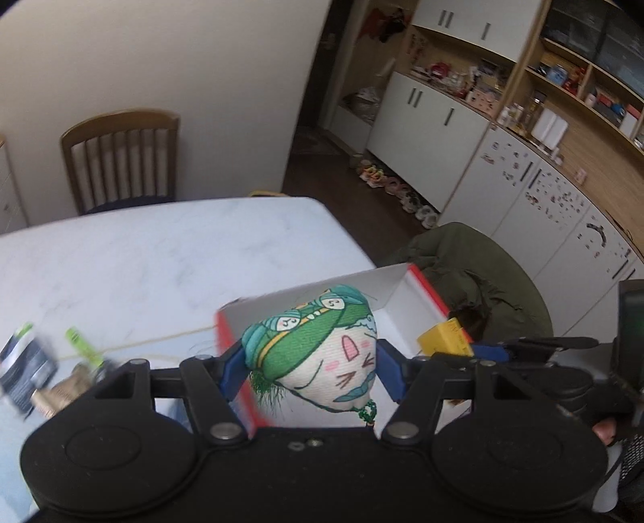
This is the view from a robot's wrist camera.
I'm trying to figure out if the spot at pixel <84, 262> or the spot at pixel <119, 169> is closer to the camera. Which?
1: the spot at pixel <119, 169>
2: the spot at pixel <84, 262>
2
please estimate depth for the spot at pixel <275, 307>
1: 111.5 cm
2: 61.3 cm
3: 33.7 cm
3
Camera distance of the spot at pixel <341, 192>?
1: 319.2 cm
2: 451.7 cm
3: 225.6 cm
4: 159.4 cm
3
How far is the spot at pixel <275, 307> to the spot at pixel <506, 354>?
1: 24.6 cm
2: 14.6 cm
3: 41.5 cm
1
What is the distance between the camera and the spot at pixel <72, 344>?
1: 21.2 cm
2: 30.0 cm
2
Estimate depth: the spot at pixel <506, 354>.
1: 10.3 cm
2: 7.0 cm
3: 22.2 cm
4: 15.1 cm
3
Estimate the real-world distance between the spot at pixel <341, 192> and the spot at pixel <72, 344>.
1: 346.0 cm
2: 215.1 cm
2
